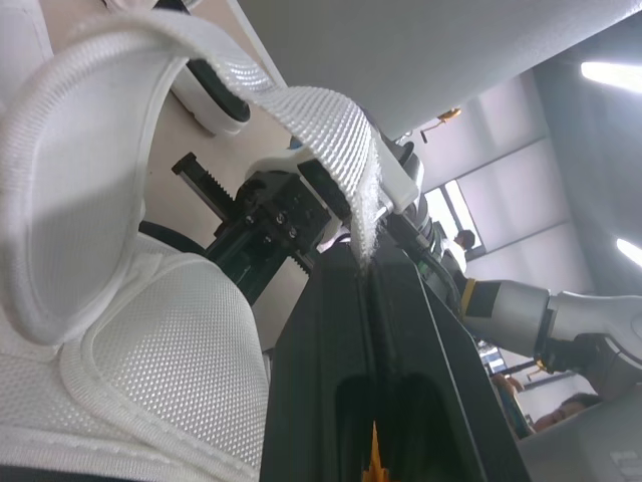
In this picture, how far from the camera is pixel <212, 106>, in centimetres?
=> 33 cm
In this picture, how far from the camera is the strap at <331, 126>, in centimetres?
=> 8 cm
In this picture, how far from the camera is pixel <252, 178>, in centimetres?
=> 22 cm
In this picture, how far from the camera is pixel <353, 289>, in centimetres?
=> 7 cm
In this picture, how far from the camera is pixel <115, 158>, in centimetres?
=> 9 cm
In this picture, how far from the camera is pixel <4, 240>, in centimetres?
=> 7 cm
